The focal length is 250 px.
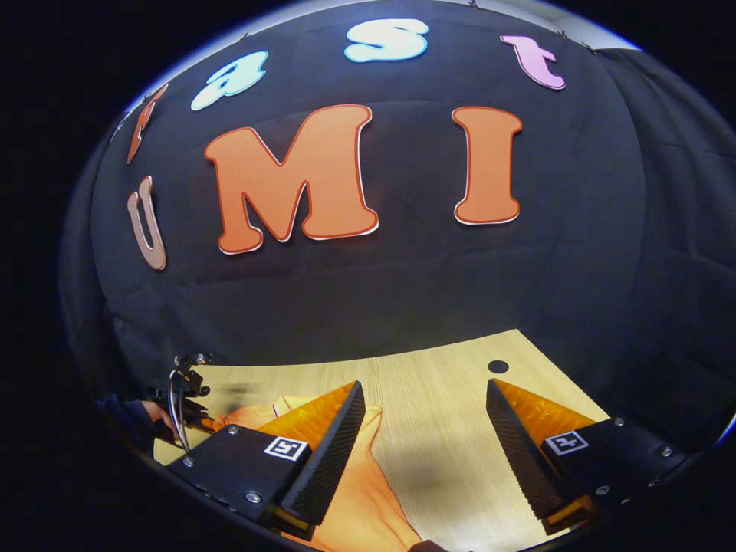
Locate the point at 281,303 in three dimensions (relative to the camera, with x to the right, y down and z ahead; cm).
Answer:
(-20.4, 7.1, 55.0)

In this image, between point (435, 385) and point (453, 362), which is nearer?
point (435, 385)

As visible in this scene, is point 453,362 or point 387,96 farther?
point 453,362

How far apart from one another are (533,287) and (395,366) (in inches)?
17.33

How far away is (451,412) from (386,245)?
1.344ft

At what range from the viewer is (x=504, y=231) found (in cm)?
48.4

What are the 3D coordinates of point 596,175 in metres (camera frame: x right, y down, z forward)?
(0.599, -0.334, 0.398)

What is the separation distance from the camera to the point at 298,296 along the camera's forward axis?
54.2 cm

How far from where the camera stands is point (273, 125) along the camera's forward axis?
0.374m

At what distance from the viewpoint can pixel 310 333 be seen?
0.593 meters

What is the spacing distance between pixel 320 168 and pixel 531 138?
1.553 feet

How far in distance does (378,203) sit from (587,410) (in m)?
0.650

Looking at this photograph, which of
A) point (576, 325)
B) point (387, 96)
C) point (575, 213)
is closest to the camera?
point (387, 96)

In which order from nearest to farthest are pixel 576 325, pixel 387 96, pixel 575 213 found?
pixel 387 96, pixel 575 213, pixel 576 325

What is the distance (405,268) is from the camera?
52.0cm

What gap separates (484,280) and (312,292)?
1.316 ft

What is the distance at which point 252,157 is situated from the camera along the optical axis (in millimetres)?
394

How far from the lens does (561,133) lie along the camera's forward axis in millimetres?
373

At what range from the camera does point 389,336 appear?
607 millimetres

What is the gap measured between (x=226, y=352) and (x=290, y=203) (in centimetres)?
53.2

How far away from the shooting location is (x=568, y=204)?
0.447 metres

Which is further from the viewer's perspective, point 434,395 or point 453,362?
point 453,362

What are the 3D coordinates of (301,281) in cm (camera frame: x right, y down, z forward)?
(-14.5, 1.3, 52.4)
